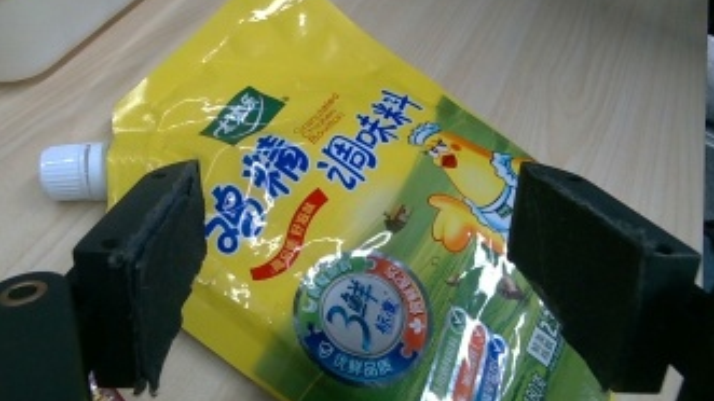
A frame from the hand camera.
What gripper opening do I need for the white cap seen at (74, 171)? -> 21 mm
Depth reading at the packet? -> 148 mm
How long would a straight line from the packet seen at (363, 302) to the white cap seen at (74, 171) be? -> 107 mm
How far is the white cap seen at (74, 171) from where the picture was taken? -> 160 mm
